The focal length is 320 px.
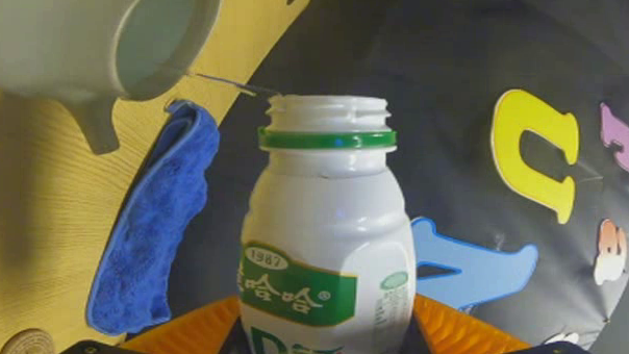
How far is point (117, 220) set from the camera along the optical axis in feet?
0.781

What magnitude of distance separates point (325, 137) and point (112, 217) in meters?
0.232

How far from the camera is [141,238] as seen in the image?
10.59 inches

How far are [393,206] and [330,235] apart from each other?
0.074ft

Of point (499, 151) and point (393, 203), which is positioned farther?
point (499, 151)

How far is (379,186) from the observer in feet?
0.297

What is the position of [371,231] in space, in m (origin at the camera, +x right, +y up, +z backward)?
(0.016, -0.017, -0.085)

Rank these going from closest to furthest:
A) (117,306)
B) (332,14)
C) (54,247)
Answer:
(54,247)
(117,306)
(332,14)

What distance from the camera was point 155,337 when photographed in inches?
3.43

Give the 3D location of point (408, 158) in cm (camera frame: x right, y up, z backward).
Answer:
(15.7, 3.6, -51.1)

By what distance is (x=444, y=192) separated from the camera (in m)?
0.519

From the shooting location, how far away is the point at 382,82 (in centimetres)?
48.5

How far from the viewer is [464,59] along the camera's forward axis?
0.468 meters

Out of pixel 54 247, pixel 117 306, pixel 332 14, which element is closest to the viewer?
pixel 54 247

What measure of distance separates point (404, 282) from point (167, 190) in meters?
0.253

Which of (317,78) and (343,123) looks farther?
(317,78)

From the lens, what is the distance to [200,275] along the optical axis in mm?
428

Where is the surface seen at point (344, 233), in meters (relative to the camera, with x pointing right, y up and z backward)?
(0.008, -0.017, -0.083)

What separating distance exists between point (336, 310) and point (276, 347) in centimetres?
3.1

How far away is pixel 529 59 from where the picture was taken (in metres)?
0.451

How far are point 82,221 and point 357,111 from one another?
0.211 m

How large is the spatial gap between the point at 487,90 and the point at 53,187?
23.65 inches

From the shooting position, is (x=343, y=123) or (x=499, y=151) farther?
(x=499, y=151)
